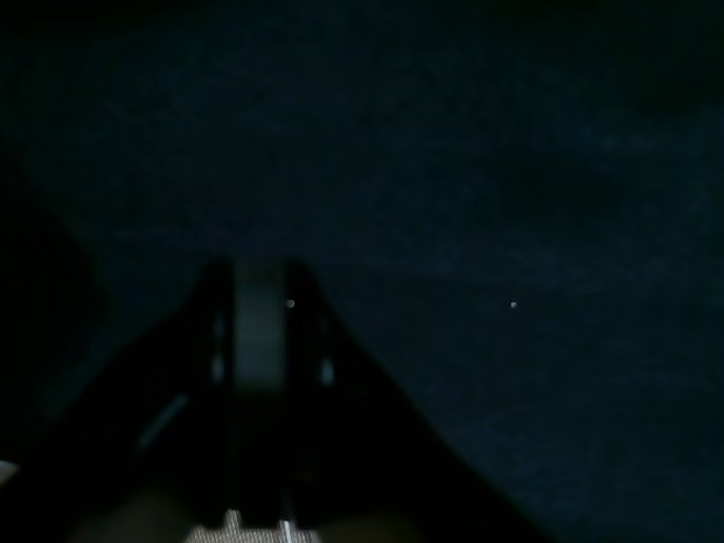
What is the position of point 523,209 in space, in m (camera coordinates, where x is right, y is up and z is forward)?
(0.037, 0.014, 0.160)

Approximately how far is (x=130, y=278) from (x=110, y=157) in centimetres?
2.9

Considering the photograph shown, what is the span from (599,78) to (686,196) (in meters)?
0.034

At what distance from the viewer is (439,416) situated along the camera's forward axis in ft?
0.537

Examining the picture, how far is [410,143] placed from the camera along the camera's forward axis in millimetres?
154

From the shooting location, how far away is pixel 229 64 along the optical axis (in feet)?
0.481

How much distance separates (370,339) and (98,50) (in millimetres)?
93

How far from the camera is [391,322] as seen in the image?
159mm

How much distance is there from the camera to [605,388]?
0.551 ft

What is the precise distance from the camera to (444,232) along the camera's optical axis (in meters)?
0.158

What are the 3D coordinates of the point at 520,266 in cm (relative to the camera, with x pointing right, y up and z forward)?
(3.7, 0.1, 16.1)

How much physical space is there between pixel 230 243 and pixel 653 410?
0.371ft

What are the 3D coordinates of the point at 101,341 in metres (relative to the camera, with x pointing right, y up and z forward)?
(-0.066, -0.017, 0.151)

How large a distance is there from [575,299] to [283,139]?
0.262 feet

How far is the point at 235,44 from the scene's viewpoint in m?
0.146

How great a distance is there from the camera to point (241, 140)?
0.490ft

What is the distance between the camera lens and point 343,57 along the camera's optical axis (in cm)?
15.0
